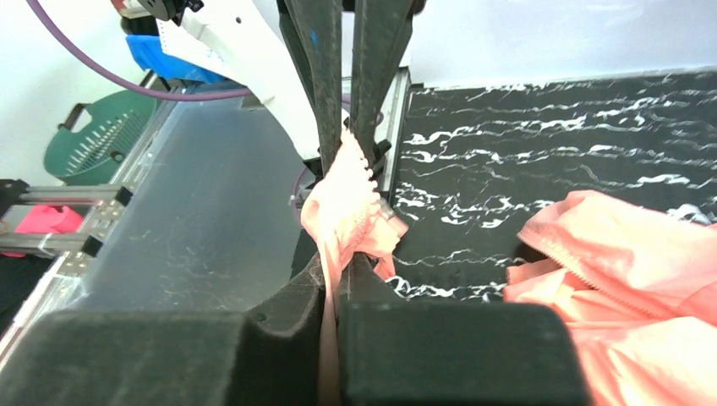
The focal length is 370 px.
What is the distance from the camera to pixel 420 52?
669 mm

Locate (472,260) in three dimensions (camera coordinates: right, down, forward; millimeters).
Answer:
(142, 67, 460)

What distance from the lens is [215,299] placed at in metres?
0.520

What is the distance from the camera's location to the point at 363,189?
0.119m

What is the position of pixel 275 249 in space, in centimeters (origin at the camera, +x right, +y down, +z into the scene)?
(-12.5, 6.3, 54.4)

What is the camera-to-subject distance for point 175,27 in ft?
2.201

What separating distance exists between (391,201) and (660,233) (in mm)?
317

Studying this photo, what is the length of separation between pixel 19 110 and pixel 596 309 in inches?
94.40

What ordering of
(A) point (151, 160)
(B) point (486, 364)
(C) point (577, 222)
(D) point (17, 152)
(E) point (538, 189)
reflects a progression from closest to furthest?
(B) point (486, 364), (C) point (577, 222), (E) point (538, 189), (A) point (151, 160), (D) point (17, 152)

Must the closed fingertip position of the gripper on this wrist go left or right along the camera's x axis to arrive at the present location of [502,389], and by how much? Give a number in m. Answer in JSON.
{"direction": "right", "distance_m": 0.019}

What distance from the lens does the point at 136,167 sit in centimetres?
74.6

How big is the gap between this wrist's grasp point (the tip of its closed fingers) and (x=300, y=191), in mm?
453

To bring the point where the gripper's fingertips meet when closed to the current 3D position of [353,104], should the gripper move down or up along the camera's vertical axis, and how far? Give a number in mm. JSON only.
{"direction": "up", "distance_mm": 50}

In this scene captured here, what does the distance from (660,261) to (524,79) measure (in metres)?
0.420

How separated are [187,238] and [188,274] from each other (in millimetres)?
70

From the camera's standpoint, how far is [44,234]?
0.660 m

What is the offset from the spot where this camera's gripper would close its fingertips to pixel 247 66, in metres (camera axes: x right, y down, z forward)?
(-0.107, -0.162, 0.226)

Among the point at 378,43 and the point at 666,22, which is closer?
the point at 378,43

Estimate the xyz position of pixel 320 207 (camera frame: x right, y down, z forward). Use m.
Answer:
(-0.012, 0.000, 0.110)

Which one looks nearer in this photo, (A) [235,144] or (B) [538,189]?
(B) [538,189]

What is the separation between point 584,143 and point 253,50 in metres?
0.460

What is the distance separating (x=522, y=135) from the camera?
0.553m

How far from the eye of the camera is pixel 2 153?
1.693 metres

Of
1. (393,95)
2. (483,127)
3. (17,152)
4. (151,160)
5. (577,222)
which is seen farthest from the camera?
(17,152)

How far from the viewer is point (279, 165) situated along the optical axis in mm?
645

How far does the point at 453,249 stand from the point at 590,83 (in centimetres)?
36.9

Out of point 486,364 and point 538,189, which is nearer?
point 486,364
